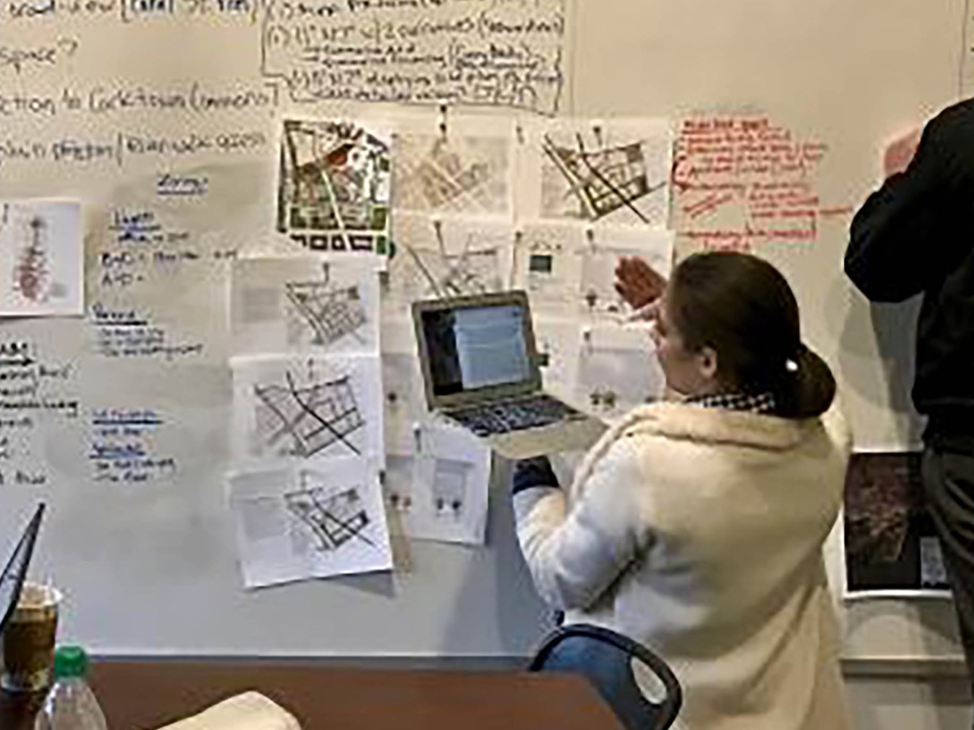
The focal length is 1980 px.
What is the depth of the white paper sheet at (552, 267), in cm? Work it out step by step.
Opposite edges: (554, 222), (554, 312)
Real size: about 15.2 cm
Size in pixels = 312 - 222 = 90 px
Distance = focal length * real size / size in pixels = 1980 * 15.2 / 90 = 334.4 cm
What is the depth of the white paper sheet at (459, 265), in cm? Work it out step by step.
Opposite edges: (390, 259), (513, 259)
Real size: about 20.7 cm
Size in pixels = 513 - 390 = 123 px
Distance = focal length * real size / size in pixels = 1980 * 20.7 / 123 = 333.2 cm
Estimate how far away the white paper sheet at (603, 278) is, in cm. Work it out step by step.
Opposite edges: (623, 224), (623, 317)
Real size: about 15.6 cm
Size in pixels = 317 - 224 = 93 px
Distance = focal length * real size / size in pixels = 1980 * 15.6 / 93 = 332.1 cm
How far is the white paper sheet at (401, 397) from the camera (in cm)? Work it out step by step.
Opposite edges: (403, 352), (406, 454)
Real size: about 17.3 cm
Size in pixels = sqrt((406 - 403)^2 + (454 - 352)^2) = 102 px
Distance = focal length * real size / size in pixels = 1980 * 17.3 / 102 = 335.8 cm
